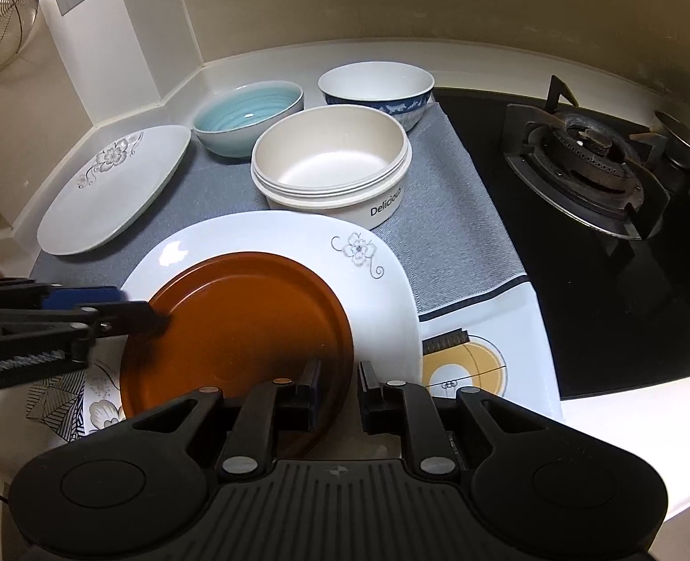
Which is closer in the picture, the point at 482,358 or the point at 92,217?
the point at 482,358

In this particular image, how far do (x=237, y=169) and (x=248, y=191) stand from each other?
4.2 cm

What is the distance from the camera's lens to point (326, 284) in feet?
0.552

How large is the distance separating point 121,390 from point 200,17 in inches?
21.54

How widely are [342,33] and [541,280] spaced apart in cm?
45.9

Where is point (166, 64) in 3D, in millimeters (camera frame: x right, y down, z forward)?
(-257, -318, 364)

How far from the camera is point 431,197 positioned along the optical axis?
264 mm

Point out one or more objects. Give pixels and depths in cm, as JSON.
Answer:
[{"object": "gas stove", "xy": [581, 154], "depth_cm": 24.2}, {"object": "white flowered plate", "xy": [297, 231], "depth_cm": 19.1}, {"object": "brown plate", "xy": [243, 320], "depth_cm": 17.6}]

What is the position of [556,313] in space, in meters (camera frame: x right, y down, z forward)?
(0.146, 0.022, 0.197)

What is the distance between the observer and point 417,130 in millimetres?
324

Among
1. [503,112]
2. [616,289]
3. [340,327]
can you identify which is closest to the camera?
[340,327]

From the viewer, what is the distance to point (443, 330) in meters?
0.196

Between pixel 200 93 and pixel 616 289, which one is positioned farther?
pixel 200 93

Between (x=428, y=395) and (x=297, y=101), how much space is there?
297mm

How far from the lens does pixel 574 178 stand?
259mm

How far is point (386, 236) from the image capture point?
0.248m

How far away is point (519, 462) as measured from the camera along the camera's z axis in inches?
2.07

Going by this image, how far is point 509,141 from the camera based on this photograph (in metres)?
0.279
